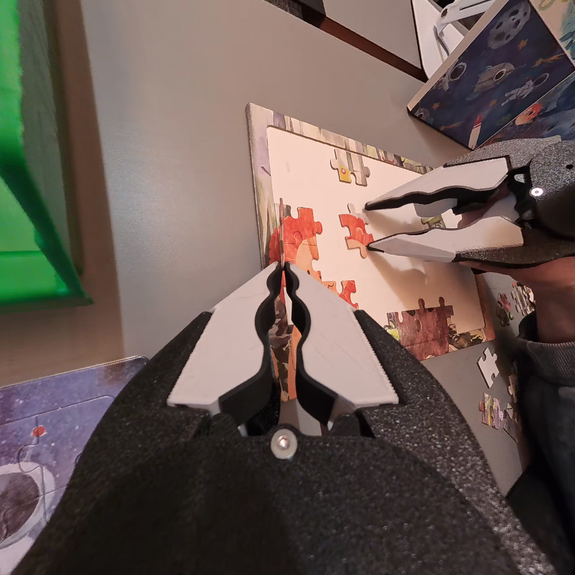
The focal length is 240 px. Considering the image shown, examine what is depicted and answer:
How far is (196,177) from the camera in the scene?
154 millimetres

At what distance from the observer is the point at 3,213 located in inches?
4.23

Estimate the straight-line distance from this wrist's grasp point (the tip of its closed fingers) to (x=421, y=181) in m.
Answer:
0.139

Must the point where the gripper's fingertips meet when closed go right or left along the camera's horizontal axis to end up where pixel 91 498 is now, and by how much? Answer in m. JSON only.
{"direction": "left", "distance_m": 0.038}

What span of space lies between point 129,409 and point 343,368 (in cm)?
5.9

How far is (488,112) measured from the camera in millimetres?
306

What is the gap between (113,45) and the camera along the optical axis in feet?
0.471

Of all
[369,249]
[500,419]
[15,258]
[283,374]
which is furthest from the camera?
[500,419]

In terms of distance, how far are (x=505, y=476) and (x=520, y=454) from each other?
0.044 m

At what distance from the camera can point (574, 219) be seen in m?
0.156

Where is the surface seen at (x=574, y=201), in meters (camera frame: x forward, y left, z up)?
(0.158, -0.188, 0.056)

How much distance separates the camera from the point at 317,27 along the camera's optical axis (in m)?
0.252

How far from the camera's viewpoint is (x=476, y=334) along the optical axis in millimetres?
280

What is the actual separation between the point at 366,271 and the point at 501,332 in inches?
9.37

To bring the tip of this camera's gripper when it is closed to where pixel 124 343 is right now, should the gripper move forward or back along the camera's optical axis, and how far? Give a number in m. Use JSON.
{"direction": "back", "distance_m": 0.031}

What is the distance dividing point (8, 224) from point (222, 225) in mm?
97

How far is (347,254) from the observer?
20.5cm

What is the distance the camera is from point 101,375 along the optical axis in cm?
11.2

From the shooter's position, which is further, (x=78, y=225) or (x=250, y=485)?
(x=78, y=225)

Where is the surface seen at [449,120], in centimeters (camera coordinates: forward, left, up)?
(30.8, -20.7, 21.3)

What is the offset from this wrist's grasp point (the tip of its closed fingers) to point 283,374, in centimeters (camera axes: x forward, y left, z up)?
(0.6, 0.3, -7.1)

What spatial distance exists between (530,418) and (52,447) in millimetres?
446

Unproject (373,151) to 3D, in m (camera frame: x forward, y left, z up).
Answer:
(0.245, -0.087, 0.138)

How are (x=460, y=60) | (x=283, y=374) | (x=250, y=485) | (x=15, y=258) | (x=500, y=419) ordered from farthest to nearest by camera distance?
(x=500, y=419) > (x=460, y=60) > (x=283, y=374) > (x=15, y=258) > (x=250, y=485)

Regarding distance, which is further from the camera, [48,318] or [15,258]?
[48,318]

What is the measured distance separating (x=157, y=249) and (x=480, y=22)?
0.354 metres

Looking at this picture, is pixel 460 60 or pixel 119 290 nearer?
pixel 119 290
